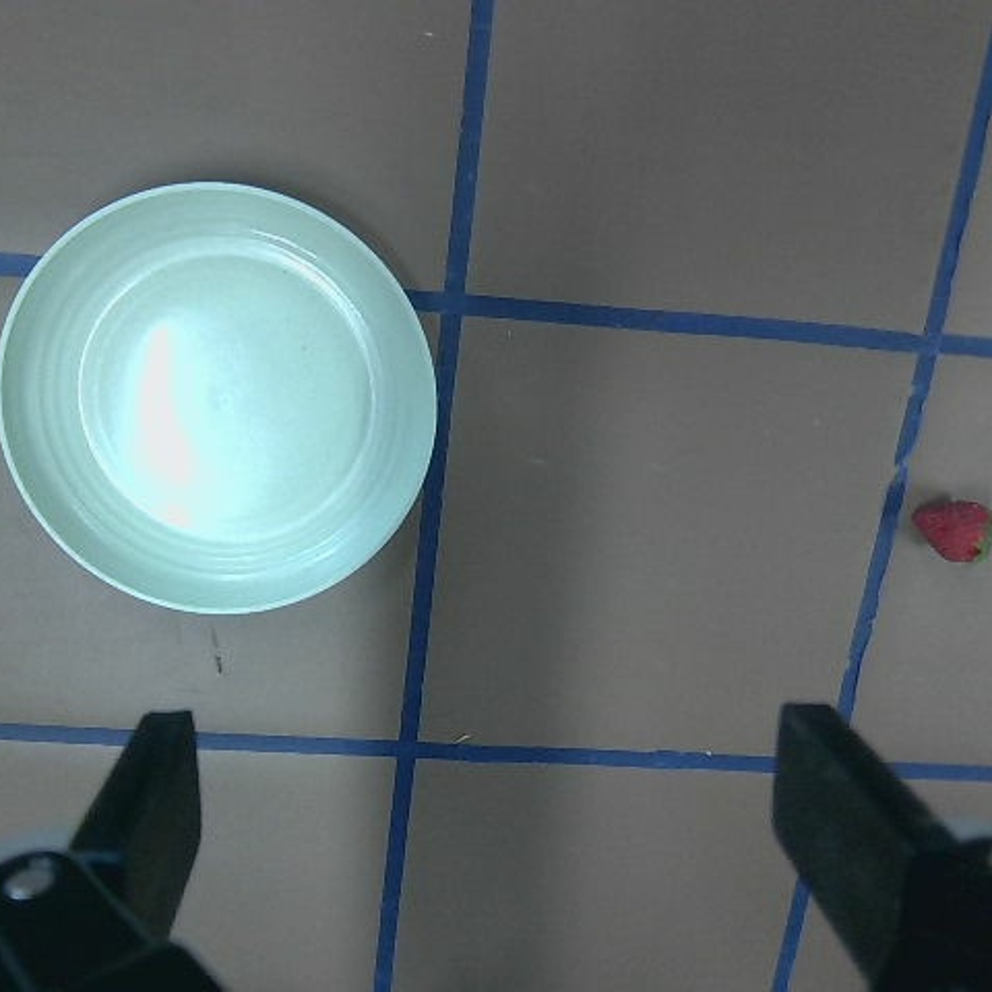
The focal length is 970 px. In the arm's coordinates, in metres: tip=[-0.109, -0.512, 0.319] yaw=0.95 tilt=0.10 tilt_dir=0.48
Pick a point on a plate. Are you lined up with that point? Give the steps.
Plate: at (218, 381)
Where the gripper would land: (397, 415)
Error right in the picture ≈ -0.084 m
Error up in the picture ≈ 0.018 m
Picture right, in the arm's axes = (cos(yaw), sin(yaw)) = (cos(0.95), sin(0.95)) = (0.582, 0.813)
Picture up, in the arm's axes = (-sin(yaw), cos(yaw)) = (-0.813, 0.582)
Move = error right × picture right + error up × picture up = -0.084 × (0.582, 0.813) + 0.018 × (-0.813, 0.582) = (-0.064, -0.058) m
Target = tip + move = (-0.109, -0.512) + (-0.064, -0.058) = (-0.173, -0.570) m
Distance to move = √((-0.064)² + (-0.058)²) = 0.086 m
Lined up (within 0.02 m)? 0.086 ≥ 0.02, so no
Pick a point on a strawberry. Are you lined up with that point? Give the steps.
Strawberry: at (957, 528)
Where the gripper would land: (397, 415)
Error right in the picture ≈ 0.278 m
Error up in the picture ≈ -0.063 m
Picture right, in the arm's axes = (cos(yaw), sin(yaw)) = (cos(0.95), sin(0.95)) = (0.582, 0.813)
Picture up, in the arm's axes = (-sin(yaw), cos(yaw)) = (-0.813, 0.582)
Move = error right × picture right + error up × picture up = 0.278 × (0.582, 0.813) + (-0.063) × (-0.813, 0.582) = (0.213, 0.189) m
Target = tip + move = (-0.109, -0.512) + (0.213, 0.189) = (0.104, -0.323) m
Distance to move = √(0.213² + 0.189²) = 0.285 m
Lined up (within 0.02 m)? 0.285 ≥ 0.02, so no
